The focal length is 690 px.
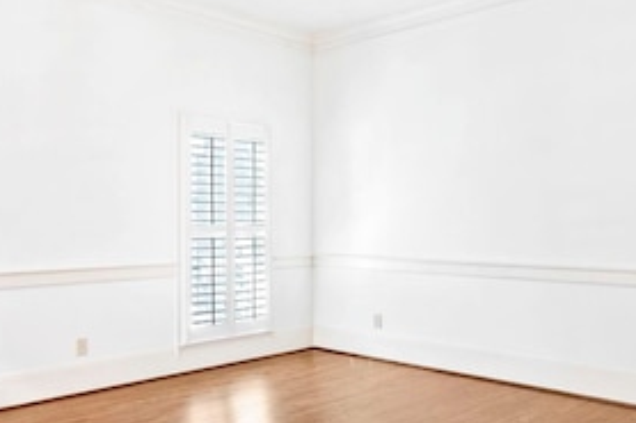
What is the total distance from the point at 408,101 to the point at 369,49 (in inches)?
25.5

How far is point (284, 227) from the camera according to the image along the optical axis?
615cm

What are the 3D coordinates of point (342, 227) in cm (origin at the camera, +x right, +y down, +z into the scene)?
(20, 15, 621)

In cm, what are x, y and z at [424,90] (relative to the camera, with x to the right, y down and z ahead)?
(84, -97, 562)

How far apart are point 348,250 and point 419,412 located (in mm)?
2106

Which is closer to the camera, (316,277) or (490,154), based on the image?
(490,154)

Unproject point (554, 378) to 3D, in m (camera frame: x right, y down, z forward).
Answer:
(1.62, 1.16, 4.84)

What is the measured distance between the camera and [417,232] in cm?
566

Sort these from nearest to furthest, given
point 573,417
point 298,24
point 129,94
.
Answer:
point 573,417
point 129,94
point 298,24

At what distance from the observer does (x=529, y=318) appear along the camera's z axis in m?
4.99

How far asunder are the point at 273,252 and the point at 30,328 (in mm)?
2235

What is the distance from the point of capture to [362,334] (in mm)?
6034

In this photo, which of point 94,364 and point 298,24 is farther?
point 298,24

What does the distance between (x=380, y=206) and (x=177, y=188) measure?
1.74 metres

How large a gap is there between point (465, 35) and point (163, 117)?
2388mm

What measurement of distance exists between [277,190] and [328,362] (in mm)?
1547

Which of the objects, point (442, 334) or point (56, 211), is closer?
point (56, 211)

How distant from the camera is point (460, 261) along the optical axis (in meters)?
5.37

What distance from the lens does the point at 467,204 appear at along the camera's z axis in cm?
535

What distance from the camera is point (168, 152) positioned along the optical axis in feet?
17.1

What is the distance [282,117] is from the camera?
6138 millimetres

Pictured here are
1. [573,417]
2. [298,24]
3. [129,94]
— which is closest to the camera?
[573,417]

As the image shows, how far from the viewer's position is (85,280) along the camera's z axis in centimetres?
470
